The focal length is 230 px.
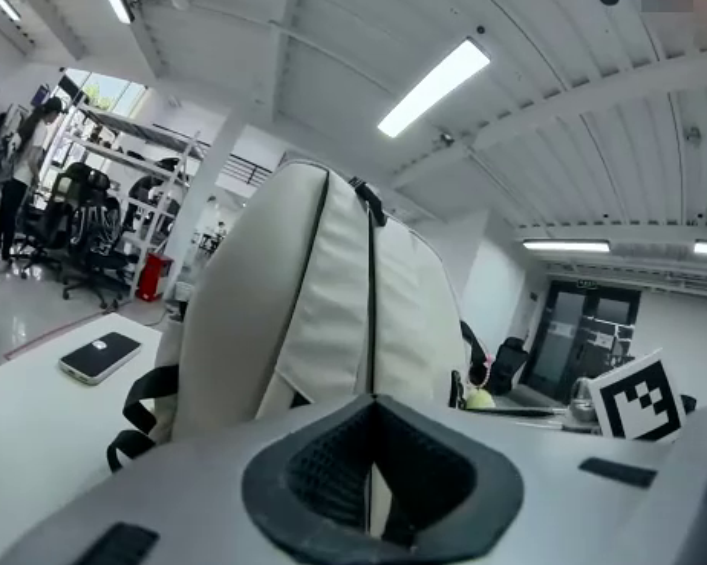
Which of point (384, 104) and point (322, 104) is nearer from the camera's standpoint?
point (384, 104)

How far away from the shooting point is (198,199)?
2.624 m

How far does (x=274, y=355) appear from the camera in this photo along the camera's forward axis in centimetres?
15.8

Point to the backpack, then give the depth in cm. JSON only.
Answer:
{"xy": [322, 316], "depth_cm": 18.3}

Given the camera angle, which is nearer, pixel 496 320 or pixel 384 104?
pixel 384 104

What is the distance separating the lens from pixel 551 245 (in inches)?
101.14

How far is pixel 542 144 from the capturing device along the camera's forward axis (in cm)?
160.9

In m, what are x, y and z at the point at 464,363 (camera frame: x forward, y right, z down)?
(0.266, 0.140, 0.104)

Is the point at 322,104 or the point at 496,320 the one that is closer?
the point at 322,104

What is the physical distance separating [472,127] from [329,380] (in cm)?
264.4

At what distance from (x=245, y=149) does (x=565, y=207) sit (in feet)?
16.886

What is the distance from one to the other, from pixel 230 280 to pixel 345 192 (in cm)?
18.4

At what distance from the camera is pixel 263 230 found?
19.9cm

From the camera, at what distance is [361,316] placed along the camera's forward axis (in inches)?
8.06

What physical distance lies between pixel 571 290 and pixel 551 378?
6.023ft

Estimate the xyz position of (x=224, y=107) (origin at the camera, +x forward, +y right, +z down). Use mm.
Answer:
(2498, -1773, -2335)

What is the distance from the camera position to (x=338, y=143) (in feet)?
10.299

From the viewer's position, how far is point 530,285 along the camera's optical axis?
376.2cm
